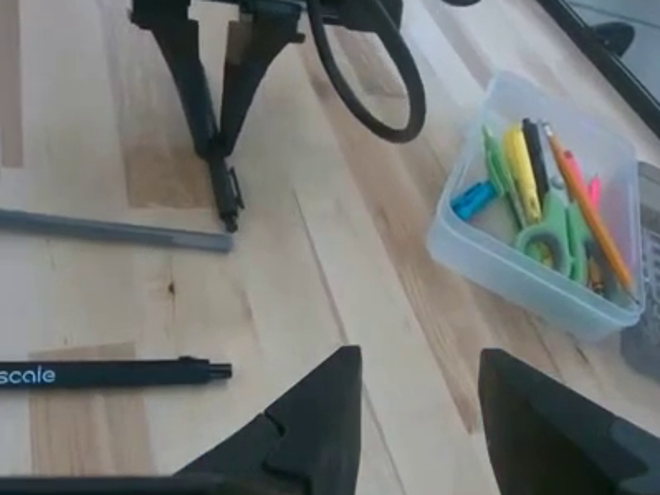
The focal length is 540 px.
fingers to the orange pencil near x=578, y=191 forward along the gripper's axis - 11.0 inches.
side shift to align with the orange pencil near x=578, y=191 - Right 5.3 inches.
